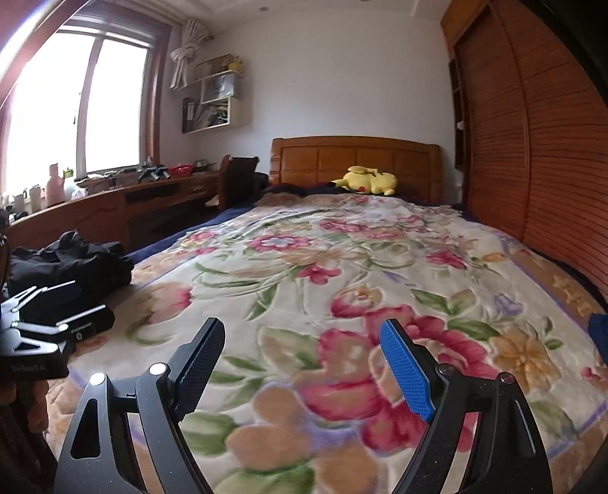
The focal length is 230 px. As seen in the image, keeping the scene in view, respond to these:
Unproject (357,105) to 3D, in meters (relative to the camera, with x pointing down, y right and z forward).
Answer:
(-1.204, 0.423, 1.579)

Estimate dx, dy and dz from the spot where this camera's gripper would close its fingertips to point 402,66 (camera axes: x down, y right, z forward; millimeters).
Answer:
(-1628, 821, 1257)

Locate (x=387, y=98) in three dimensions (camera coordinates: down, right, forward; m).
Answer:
(-1.270, 0.669, 1.523)

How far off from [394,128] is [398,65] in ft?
2.00

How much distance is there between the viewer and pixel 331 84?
1552 millimetres

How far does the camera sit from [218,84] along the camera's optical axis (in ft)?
5.30

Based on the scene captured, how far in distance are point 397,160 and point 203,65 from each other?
6.361 feet

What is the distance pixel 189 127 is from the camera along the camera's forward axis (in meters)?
1.74

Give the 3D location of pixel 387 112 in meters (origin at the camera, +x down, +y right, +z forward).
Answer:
(-1.152, 0.662, 1.559)

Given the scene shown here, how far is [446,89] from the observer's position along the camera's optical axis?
1.38 meters

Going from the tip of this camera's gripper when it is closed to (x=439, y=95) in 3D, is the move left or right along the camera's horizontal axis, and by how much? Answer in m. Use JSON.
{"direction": "right", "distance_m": 1.128}

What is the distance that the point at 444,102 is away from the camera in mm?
1432

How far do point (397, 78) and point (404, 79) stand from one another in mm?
58

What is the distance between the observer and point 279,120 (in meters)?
1.69

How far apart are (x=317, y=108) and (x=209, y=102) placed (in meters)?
0.94

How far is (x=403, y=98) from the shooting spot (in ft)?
4.91

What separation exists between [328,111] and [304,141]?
32.7 centimetres

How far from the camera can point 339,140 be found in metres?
1.65

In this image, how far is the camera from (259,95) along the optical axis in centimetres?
164.3

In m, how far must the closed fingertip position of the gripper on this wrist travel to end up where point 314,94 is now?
1.99

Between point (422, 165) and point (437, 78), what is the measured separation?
0.85 m
